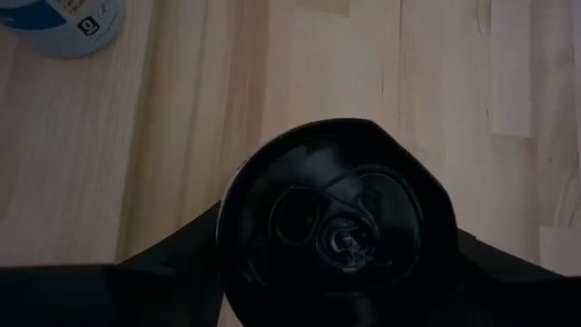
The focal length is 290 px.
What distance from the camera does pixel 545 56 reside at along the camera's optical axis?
0.914 ft

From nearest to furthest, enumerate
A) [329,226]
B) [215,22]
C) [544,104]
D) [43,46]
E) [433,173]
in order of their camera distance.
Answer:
[329,226]
[43,46]
[215,22]
[433,173]
[544,104]

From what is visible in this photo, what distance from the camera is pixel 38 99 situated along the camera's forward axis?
15.4cm

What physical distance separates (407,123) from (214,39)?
16.7 cm

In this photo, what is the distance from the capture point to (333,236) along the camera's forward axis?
0.068 meters

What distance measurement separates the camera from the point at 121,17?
0.167 meters

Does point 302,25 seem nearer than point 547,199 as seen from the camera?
Yes

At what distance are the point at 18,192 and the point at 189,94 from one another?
0.113 meters

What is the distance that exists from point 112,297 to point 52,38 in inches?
6.28

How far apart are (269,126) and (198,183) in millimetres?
66

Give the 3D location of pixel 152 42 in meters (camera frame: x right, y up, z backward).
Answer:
(-0.102, 0.090, -0.212)

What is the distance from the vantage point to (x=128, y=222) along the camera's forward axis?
0.197 m

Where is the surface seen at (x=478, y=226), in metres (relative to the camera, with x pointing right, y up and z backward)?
(0.158, -0.051, -0.247)

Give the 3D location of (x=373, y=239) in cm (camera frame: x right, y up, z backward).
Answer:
(1.9, -1.7, -6.9)

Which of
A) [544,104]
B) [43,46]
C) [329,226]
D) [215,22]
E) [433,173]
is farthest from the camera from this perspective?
[544,104]

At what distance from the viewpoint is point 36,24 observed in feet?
0.419

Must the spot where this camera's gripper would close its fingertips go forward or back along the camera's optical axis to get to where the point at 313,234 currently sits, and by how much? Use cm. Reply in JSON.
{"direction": "back", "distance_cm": 4.1}

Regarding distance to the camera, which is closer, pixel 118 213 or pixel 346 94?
pixel 118 213

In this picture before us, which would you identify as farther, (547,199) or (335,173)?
(547,199)

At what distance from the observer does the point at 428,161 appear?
244mm

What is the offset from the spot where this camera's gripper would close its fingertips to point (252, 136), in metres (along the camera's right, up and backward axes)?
(-0.039, 0.041, -0.109)

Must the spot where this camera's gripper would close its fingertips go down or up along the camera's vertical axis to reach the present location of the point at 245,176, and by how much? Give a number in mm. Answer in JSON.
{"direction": "up", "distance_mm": 17}

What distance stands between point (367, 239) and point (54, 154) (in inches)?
6.56

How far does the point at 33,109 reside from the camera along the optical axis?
6.01 inches

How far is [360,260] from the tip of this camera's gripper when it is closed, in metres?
0.042

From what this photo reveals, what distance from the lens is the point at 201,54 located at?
218 millimetres
